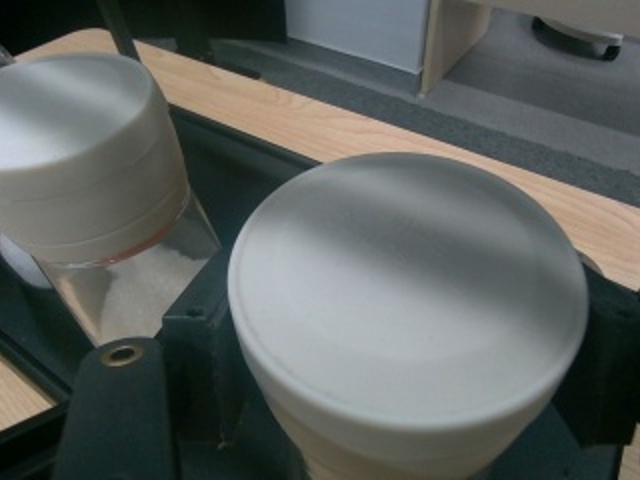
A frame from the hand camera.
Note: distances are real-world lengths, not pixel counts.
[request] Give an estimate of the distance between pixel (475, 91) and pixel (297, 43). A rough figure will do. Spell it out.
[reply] eighty centimetres
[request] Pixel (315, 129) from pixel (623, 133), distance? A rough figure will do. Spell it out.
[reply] one hundred fifty centimetres
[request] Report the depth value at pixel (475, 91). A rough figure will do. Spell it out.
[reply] one hundred sixty-one centimetres
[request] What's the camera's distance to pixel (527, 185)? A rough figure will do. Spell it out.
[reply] thirty centimetres
